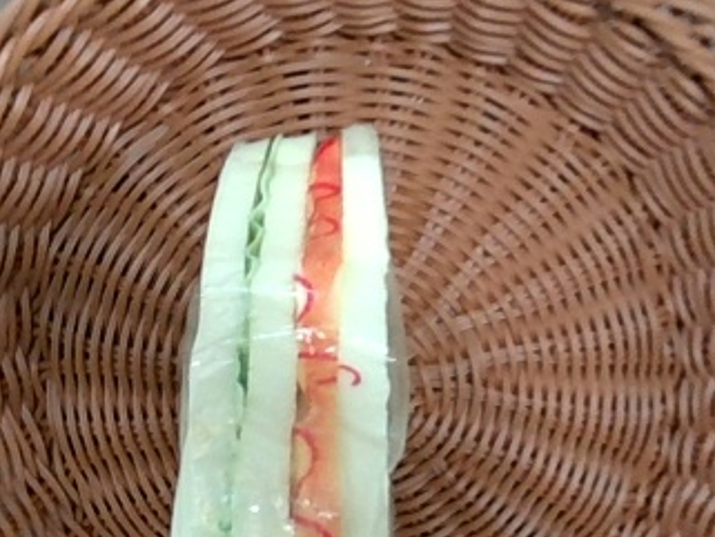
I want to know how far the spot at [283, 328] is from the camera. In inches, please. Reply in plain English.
Around 8.5 in.
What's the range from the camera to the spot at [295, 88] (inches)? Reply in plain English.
11.2 in.
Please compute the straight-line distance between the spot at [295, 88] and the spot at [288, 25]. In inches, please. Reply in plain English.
0.8 in or so.
